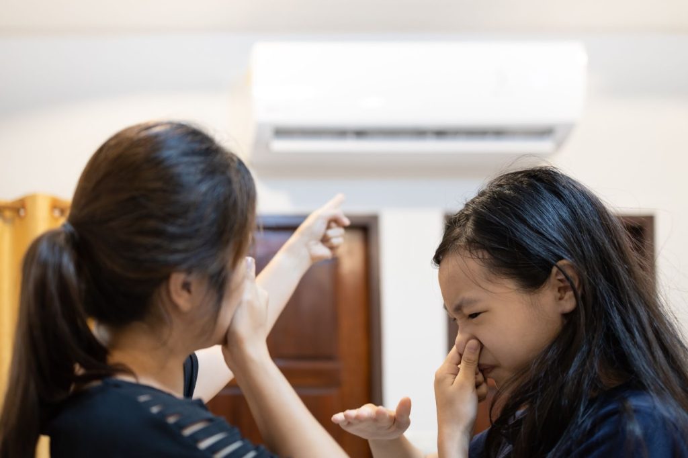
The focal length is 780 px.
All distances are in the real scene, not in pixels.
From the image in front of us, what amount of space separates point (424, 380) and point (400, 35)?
4.96 feet

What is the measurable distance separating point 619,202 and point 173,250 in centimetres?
286

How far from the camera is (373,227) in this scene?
3441mm

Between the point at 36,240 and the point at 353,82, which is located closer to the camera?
the point at 36,240

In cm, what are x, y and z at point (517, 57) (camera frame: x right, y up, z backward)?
(67, 66, -299)

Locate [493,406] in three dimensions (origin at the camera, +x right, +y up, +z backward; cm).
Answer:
(23, -28, -122)

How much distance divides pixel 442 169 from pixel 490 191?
84.6 inches

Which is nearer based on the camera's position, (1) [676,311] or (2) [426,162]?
(1) [676,311]

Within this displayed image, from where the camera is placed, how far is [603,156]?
3428mm

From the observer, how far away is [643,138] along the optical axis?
11.3ft

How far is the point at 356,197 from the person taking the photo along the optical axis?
3.41 m

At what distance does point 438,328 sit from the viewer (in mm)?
3361

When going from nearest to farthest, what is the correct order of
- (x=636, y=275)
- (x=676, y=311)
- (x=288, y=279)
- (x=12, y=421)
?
(x=12, y=421) → (x=636, y=275) → (x=288, y=279) → (x=676, y=311)

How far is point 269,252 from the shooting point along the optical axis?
3.44 metres

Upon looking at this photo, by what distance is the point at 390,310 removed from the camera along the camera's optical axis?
11.1ft

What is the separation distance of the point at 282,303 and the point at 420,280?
6.64 feet

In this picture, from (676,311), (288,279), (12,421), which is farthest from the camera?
(676,311)

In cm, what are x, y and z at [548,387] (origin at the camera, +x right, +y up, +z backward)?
(28, -22, -108)

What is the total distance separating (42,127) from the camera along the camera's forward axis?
3.34 metres

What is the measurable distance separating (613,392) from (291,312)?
2472mm

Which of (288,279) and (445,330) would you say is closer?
(288,279)

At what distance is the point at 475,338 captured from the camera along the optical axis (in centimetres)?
124

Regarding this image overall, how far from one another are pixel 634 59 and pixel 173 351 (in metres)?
3.04
